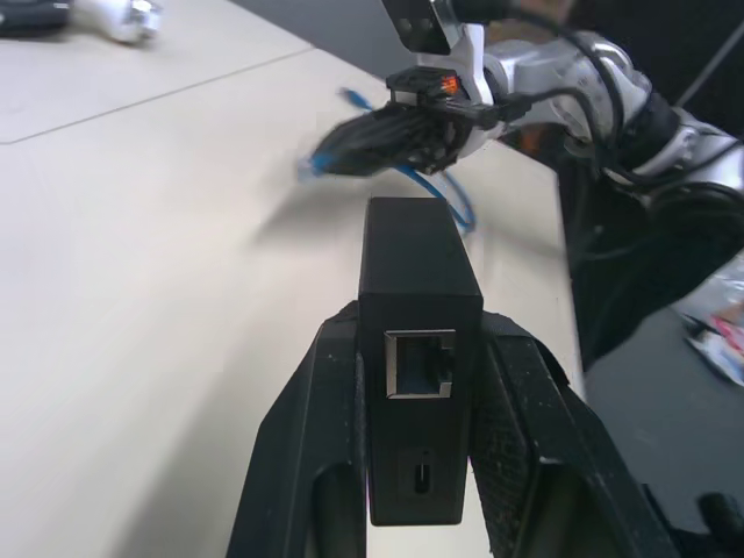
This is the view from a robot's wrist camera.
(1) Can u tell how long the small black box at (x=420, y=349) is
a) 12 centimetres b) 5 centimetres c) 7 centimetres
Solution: c)
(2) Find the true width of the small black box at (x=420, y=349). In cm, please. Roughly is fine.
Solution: 2 centimetres
